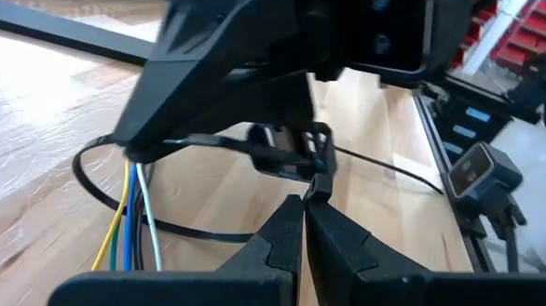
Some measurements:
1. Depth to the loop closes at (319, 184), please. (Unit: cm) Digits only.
10.5
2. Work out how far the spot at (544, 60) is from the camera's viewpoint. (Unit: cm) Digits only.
58.2
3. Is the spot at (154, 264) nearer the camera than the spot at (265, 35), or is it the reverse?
spot at (265, 35)
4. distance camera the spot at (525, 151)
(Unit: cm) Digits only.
291.8
